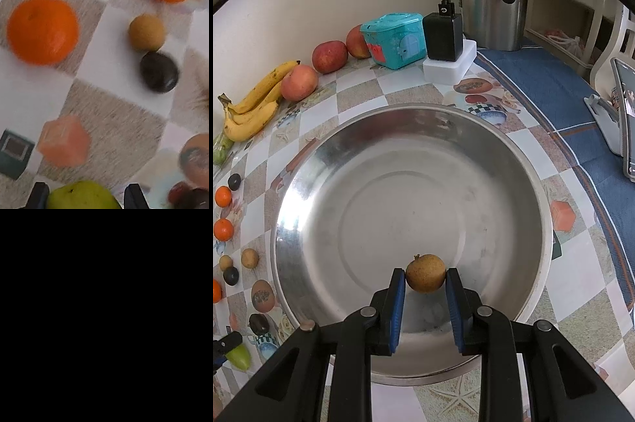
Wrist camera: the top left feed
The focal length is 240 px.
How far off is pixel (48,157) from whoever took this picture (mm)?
135 mm
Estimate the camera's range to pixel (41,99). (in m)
0.140 m
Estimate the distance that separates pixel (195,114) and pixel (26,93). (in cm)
11.6 cm
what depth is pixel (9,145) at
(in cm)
13.0 cm
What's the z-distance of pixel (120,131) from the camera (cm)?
15.0 cm
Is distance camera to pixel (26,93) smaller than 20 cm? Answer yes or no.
Yes
